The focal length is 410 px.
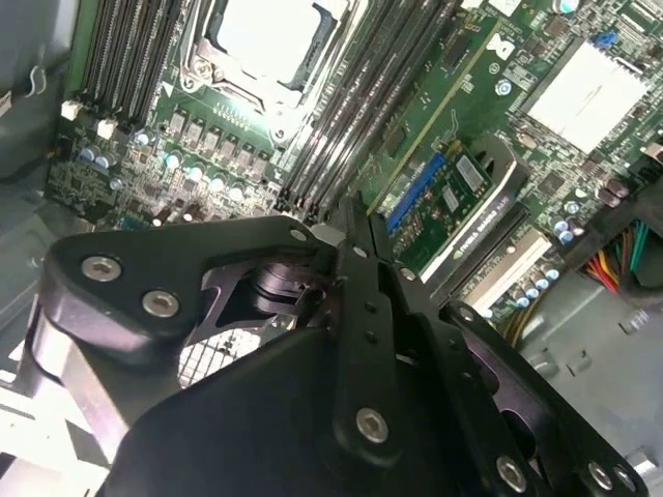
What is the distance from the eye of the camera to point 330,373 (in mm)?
75

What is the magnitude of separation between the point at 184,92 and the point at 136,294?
188 mm

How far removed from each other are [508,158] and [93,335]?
0.555 ft

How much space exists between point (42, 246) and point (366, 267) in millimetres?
188

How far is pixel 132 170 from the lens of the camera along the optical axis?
25.5cm

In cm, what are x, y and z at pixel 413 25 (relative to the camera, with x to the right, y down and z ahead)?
(4.2, -10.9, 20.2)

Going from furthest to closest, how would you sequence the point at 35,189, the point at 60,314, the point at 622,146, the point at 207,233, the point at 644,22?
the point at 35,189
the point at 622,146
the point at 644,22
the point at 207,233
the point at 60,314

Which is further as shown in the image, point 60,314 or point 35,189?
point 35,189

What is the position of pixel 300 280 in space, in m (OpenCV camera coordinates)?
(-0.008, 0.010, 0.121)

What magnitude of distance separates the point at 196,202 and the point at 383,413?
0.225m

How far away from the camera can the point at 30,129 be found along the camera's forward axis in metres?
0.222

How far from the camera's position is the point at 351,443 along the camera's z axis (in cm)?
6.1

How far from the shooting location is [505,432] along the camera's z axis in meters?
0.076

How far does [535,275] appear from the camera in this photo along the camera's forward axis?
0.899 feet

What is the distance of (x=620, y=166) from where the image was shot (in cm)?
23.6

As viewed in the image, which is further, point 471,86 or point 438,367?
point 471,86

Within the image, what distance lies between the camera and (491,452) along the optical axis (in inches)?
2.72

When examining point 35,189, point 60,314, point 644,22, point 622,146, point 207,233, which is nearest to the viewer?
point 60,314

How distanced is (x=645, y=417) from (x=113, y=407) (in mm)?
233

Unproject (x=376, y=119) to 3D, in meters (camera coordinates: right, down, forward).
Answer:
(0.026, -0.070, 0.228)

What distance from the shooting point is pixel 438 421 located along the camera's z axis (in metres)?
0.079

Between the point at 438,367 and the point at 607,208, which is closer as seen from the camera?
the point at 438,367

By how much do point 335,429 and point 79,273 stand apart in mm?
50
